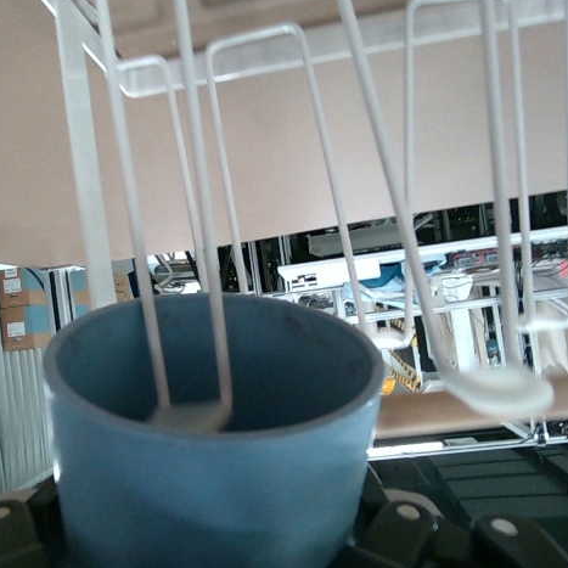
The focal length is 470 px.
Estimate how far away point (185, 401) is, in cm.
14.2
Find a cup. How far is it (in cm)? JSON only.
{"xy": [208, 495], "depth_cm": 7.3}
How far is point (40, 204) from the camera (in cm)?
45.6
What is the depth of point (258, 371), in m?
0.14
